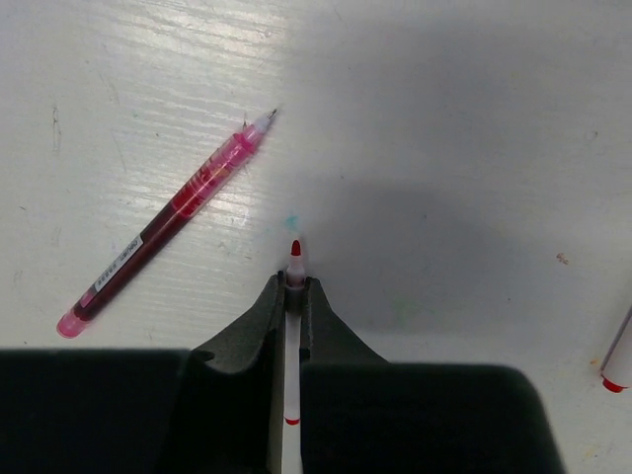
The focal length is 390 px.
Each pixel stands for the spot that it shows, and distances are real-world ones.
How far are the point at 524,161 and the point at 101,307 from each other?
168mm

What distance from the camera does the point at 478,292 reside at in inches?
5.99

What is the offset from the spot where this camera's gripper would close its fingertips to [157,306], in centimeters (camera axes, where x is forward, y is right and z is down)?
(0.8, -5.8, 1.0)

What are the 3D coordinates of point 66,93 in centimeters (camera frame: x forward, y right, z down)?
(12.5, -8.1, -4.8)

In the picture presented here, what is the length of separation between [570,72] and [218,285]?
0.142 metres

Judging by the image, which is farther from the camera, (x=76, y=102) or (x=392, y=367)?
(x=76, y=102)

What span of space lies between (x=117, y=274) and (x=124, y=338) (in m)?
0.035

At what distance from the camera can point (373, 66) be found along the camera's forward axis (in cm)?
12.1

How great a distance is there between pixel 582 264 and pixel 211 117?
147mm

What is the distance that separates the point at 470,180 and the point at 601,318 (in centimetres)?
8.5

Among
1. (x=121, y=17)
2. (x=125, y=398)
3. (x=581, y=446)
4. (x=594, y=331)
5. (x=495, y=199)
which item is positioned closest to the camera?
(x=125, y=398)

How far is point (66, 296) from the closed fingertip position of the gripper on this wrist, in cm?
9.6

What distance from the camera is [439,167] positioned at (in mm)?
133

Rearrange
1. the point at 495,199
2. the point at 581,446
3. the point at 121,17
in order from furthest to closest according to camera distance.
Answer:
the point at 581,446
the point at 495,199
the point at 121,17

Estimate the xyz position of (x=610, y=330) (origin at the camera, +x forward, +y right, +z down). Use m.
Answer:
(0.158, 0.123, 0.038)

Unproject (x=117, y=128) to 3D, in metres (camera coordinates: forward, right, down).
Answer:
(0.130, -0.067, -0.037)

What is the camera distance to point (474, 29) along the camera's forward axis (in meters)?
0.116

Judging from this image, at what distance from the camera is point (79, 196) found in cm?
13.9

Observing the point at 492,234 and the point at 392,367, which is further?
the point at 492,234

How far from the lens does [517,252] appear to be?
145mm

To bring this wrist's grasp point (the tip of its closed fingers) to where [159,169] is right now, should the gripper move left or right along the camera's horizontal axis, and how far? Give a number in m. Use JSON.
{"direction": "left", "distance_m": 0.048}

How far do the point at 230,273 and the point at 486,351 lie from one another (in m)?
0.112

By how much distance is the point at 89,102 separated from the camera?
0.126 metres

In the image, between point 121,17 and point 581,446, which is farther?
point 581,446

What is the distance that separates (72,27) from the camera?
0.387 feet

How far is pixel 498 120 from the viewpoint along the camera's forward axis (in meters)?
0.127

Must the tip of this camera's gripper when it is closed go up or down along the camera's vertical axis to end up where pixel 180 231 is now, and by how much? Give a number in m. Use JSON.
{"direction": "up", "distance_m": 0.021}
